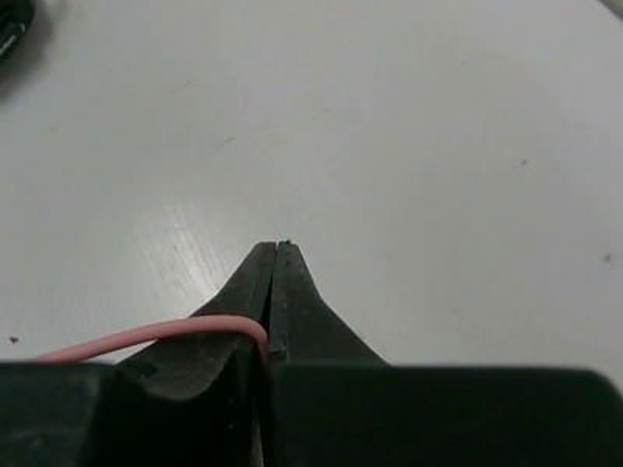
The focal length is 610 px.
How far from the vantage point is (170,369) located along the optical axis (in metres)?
0.075

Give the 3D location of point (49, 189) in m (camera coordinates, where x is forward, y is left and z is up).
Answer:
(0.428, 0.186, 0.032)

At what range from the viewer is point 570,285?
38.0 centimetres

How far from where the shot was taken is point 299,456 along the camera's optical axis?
0.032 metres

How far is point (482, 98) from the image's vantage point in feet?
1.444

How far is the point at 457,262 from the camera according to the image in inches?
15.36

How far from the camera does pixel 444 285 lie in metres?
0.384

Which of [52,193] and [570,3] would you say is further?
[570,3]

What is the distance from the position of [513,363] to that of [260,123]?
0.232 m

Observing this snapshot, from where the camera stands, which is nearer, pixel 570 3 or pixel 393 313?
pixel 393 313

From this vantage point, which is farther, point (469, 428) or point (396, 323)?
point (396, 323)

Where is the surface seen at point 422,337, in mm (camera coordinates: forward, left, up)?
(372, -66, -61)

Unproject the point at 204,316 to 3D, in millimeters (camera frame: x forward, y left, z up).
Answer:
(96, 17, -13)

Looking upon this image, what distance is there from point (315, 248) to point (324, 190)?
0.140 feet

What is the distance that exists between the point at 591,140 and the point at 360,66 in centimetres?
17.3

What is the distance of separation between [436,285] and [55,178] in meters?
0.275

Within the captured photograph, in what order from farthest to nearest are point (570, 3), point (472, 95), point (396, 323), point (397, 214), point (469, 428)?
point (570, 3), point (472, 95), point (397, 214), point (396, 323), point (469, 428)

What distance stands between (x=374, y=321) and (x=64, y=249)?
0.210 meters

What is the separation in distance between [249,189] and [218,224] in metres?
0.033

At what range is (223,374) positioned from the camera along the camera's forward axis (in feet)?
0.239

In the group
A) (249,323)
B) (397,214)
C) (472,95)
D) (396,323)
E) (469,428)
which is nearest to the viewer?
(469,428)

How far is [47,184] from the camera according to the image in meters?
0.430

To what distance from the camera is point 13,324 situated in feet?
1.273
